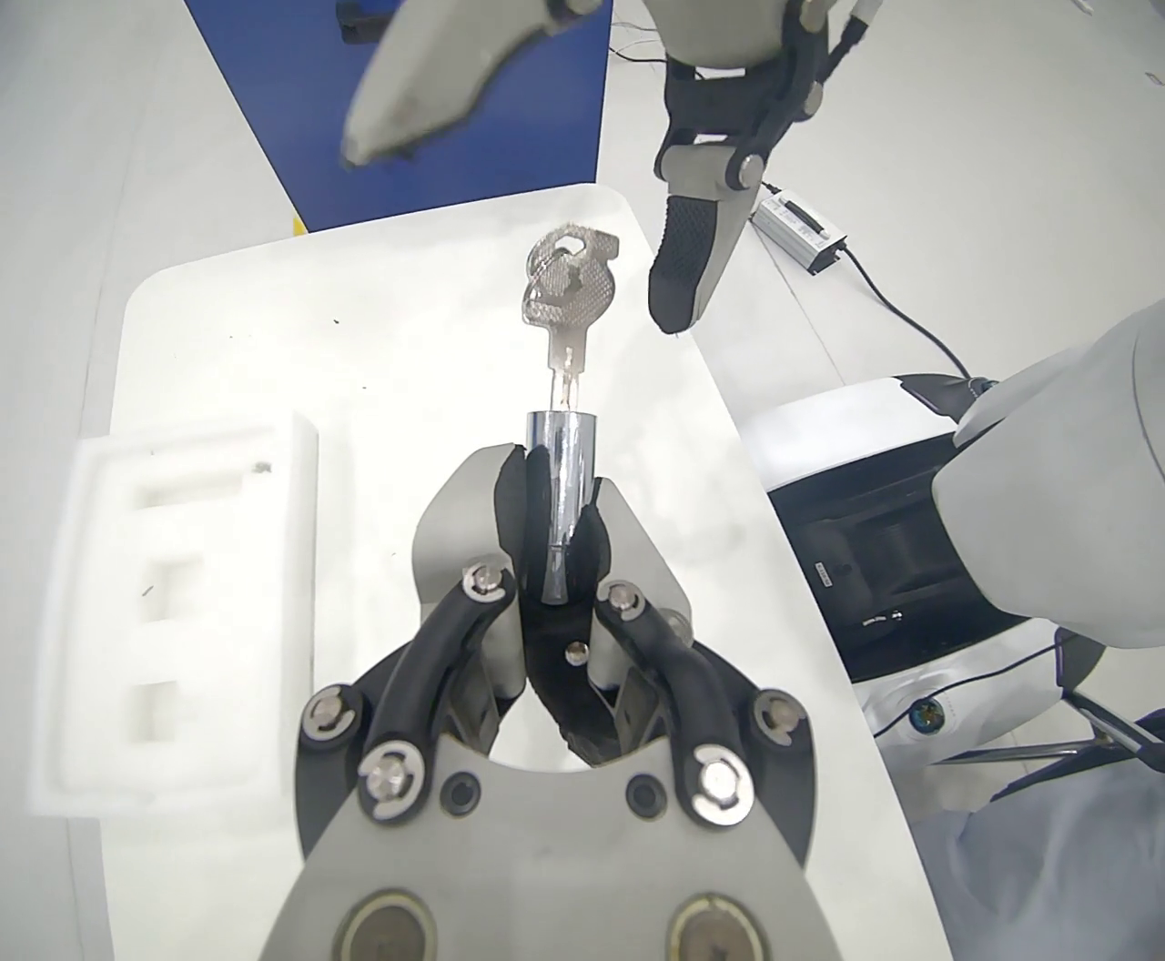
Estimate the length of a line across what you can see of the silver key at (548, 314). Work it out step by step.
True span ≈ 2.0 cm
Opposite edges: (522, 312), (595, 320)
Apparent span = sqrt((595 - 522)^2 + (320 - 312)^2) = 73 px
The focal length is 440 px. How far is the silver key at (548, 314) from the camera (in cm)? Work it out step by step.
Depth = focal length * true span / apparent span = 440 * 2.0 / 73 = 12.1 cm
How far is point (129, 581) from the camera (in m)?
0.32
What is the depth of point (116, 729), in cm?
28.5
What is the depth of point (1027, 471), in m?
0.30
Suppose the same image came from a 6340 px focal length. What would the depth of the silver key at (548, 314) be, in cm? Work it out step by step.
Depth = focal length * true span / apparent span = 6340 * 2.0 / 73 = 173.7 cm
